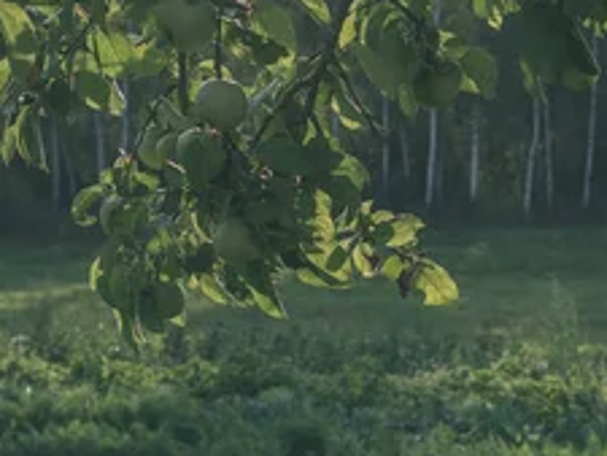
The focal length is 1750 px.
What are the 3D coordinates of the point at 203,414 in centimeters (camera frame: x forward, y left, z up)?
(926, 53, -99)

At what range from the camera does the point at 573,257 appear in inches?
1229

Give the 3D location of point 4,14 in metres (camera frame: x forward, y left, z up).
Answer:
(2.21, 0.37, 0.27)

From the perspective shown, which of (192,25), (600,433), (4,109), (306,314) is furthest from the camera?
(306,314)

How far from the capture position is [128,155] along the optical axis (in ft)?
9.04

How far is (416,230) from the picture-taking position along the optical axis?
110 inches

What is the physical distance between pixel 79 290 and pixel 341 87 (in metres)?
22.0

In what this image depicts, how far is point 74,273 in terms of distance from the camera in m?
28.2

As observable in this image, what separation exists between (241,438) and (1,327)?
25.9 ft

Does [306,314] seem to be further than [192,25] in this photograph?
Yes

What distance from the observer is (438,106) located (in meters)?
2.17

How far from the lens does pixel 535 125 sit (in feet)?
126

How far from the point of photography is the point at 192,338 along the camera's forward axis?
13.7 metres

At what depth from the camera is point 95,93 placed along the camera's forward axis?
2654mm

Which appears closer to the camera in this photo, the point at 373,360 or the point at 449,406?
the point at 449,406

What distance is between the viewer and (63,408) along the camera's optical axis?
30.7 feet

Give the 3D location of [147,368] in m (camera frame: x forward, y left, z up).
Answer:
(11.50, 1.03, -0.92)

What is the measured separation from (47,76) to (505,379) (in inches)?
375

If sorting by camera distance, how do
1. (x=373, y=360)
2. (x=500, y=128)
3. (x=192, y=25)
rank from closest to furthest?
(x=192, y=25)
(x=373, y=360)
(x=500, y=128)

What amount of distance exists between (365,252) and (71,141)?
0.49 m

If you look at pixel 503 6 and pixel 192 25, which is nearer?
pixel 192 25

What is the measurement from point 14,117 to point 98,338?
1086 centimetres

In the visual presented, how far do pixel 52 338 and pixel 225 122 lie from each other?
11.4m
